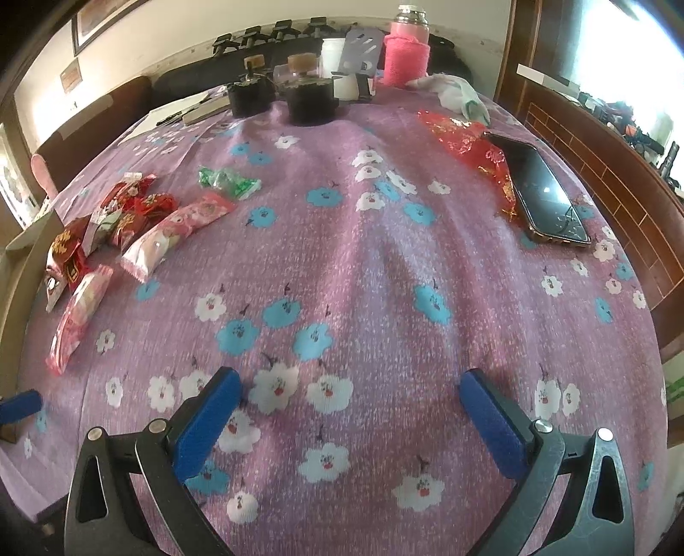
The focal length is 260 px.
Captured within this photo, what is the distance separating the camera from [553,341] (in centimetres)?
11.9

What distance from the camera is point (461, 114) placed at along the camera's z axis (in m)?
0.287

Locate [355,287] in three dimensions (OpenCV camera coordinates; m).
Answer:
(0.003, -0.003, 0.129)

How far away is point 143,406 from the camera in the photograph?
0.097m

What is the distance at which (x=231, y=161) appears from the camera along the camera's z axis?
0.210 m

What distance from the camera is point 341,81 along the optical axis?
266 mm

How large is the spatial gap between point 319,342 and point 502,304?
0.102 meters

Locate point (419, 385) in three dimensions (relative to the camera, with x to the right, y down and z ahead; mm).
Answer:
(31, 40, 108)

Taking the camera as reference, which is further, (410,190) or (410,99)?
(410,99)

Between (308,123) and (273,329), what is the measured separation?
0.251 m

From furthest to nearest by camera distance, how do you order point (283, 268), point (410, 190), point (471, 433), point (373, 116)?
point (373, 116), point (410, 190), point (283, 268), point (471, 433)

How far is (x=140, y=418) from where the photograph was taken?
9.4 cm

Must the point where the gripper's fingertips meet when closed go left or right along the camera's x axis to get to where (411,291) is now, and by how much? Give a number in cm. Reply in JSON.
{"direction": "right", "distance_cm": 3.1}

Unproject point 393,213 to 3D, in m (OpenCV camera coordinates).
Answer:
(0.028, -0.051, 0.158)

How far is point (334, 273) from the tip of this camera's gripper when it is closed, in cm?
4.9

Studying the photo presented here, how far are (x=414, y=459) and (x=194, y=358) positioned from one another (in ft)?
0.372

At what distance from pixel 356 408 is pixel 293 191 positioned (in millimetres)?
155

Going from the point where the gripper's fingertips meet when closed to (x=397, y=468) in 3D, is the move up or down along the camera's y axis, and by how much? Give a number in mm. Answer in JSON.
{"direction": "down", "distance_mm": 34}

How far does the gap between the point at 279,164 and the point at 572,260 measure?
261 mm

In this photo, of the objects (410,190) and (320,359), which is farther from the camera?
(410,190)

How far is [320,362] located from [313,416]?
0.080ft

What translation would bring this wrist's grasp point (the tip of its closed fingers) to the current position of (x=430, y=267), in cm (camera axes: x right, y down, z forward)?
(4.4, -5.1, 1.3)

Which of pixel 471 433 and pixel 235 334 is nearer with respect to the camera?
pixel 471 433

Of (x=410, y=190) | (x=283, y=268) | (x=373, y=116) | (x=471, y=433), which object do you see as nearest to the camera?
(x=471, y=433)

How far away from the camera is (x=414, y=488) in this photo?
84 mm

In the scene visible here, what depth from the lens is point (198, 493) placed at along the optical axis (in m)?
0.077

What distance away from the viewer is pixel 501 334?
121 millimetres
